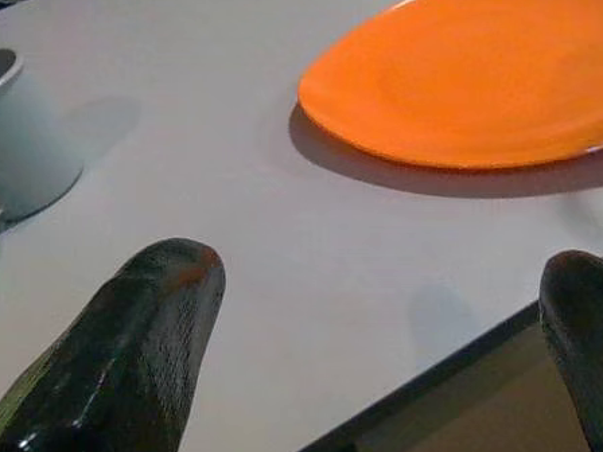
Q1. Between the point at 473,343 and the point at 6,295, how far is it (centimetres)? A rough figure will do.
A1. 24 cm

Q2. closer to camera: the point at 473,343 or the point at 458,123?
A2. the point at 473,343

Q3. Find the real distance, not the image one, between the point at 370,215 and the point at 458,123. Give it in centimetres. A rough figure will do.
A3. 8 cm

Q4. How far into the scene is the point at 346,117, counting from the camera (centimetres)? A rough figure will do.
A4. 33 cm

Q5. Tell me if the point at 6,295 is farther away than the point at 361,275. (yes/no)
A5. yes

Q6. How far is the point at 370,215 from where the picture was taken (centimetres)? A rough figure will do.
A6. 28 cm

